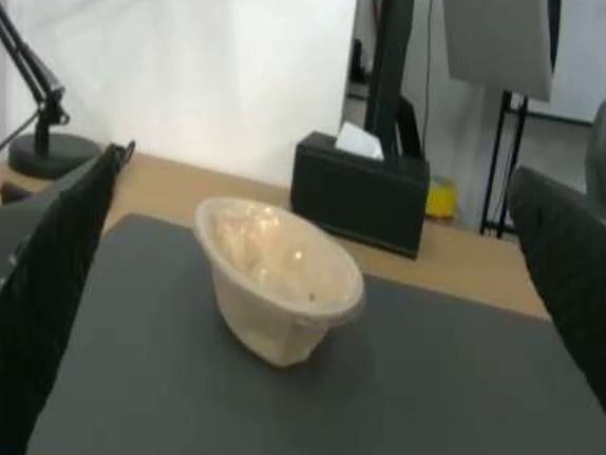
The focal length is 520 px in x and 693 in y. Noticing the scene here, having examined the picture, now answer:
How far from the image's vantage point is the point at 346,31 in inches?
35.45

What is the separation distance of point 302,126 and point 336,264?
0.444 meters

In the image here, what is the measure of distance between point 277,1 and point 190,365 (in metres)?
0.596

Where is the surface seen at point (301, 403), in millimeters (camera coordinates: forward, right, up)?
(445, -2, -112)

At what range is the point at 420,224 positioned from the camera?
2.461ft

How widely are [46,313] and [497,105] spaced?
10.409 feet

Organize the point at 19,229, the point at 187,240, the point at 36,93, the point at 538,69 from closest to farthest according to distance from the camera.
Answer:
the point at 19,229
the point at 187,240
the point at 36,93
the point at 538,69

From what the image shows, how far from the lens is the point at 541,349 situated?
60.6cm

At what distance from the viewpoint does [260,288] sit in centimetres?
43.3

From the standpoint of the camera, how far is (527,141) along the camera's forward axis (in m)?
2.860

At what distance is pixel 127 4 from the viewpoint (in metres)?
0.934

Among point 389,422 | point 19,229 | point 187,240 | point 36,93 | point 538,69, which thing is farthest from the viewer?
point 538,69

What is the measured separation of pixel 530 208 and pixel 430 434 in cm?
34.4

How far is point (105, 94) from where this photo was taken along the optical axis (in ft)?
3.188

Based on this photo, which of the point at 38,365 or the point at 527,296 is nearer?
the point at 38,365

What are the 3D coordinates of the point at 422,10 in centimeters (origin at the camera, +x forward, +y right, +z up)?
(295.9, 68.9, 94.4)

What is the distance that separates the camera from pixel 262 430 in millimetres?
410

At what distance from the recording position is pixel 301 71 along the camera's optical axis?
92.0 cm

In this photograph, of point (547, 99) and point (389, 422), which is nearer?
point (389, 422)

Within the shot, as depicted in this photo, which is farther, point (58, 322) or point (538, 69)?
point (538, 69)

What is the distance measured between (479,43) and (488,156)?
1119 mm

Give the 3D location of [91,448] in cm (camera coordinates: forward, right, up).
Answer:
(36.2, -15.1, -11.8)

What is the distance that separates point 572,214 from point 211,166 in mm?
890
